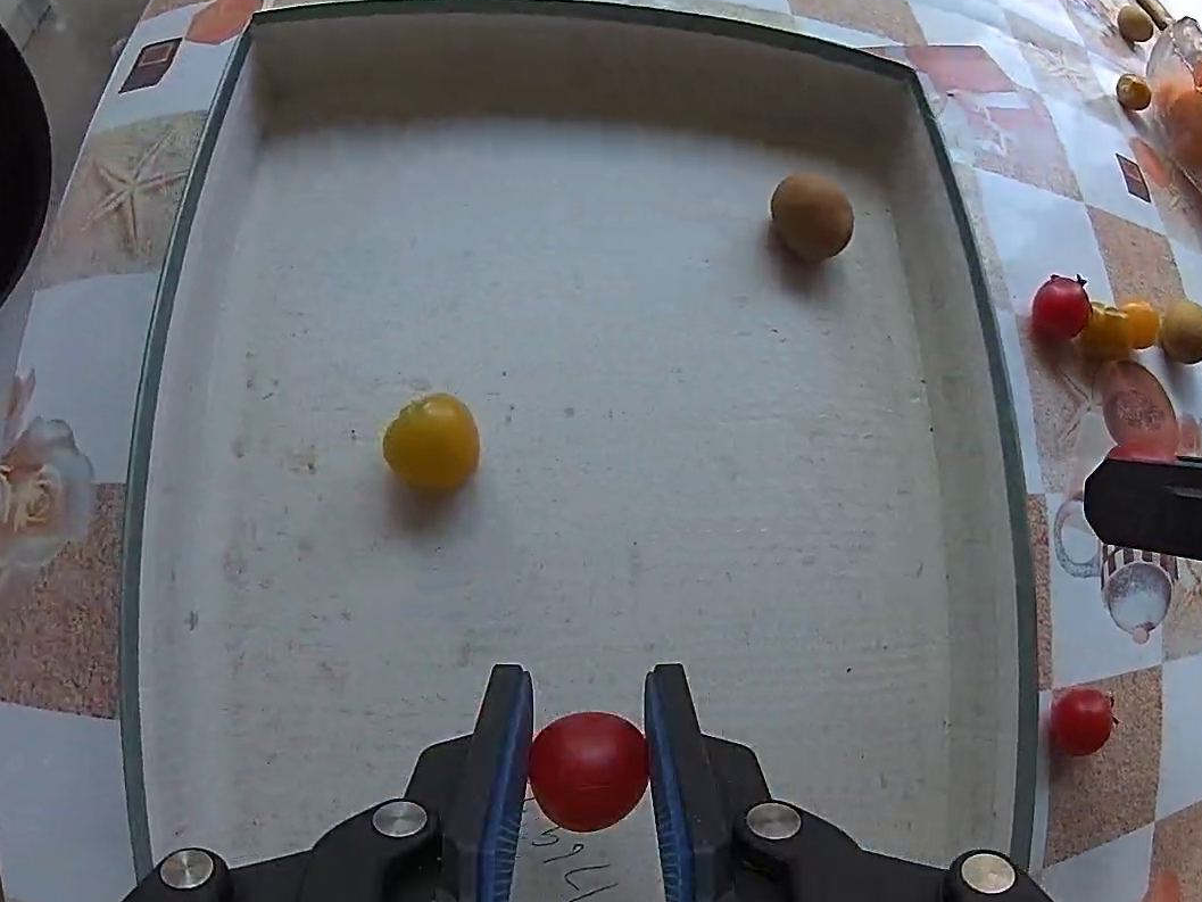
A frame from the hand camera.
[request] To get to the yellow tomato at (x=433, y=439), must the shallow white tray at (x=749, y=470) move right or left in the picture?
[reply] left
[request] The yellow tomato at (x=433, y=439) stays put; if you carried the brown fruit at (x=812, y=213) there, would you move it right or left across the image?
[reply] left
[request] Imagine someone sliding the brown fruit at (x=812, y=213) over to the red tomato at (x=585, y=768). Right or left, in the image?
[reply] left
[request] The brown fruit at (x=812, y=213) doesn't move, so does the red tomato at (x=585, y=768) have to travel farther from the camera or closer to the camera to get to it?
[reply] farther
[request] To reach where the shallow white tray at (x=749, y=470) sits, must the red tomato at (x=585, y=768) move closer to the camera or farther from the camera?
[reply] farther
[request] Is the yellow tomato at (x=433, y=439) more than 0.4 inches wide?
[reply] yes
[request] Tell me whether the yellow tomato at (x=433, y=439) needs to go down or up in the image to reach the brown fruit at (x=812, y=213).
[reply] up
